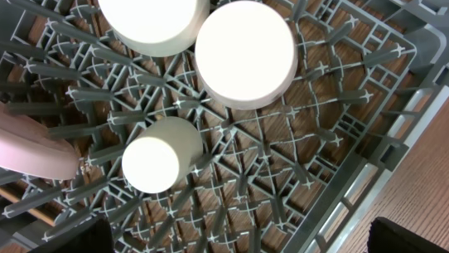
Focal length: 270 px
To bring the tool in line with the white cup at 161,153, nudge it left.
The gripper's remaining advance to be level with the white cup at 161,153 is 15.3 cm.
